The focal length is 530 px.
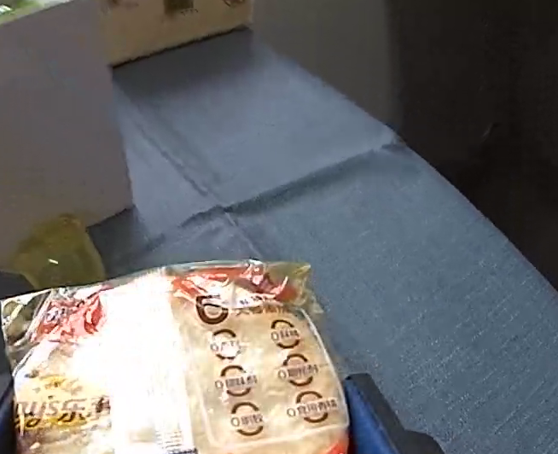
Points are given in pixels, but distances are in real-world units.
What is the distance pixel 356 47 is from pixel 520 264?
1.636 feet

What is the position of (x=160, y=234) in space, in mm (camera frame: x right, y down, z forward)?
(-57, 4, 251)

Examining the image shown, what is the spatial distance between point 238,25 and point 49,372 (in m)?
0.345

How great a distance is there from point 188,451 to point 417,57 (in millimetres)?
796

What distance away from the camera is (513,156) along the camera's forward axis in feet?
4.065

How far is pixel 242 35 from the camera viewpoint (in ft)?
1.280

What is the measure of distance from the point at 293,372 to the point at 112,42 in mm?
295

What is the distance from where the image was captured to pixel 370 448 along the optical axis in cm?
9.6

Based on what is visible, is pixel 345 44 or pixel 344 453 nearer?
pixel 344 453

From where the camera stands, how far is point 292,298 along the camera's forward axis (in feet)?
0.431

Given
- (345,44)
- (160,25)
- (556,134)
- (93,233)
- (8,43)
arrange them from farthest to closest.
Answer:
(556,134) > (345,44) > (160,25) > (93,233) > (8,43)

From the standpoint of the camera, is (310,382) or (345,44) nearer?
(310,382)

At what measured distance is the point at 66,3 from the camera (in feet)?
0.550

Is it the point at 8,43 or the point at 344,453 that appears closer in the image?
the point at 344,453

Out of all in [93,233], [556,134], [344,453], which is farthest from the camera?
[556,134]

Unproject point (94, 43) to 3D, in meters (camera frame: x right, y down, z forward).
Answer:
(-0.070, -0.072, 0.186)

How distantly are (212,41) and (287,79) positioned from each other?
0.074 meters

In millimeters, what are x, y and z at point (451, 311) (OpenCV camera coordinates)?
(83, 39, 239)

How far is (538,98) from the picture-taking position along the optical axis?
1.127 metres

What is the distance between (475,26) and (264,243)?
759 mm

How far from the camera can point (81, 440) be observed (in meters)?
0.092

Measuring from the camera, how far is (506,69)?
0.993 metres

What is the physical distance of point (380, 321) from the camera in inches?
9.08
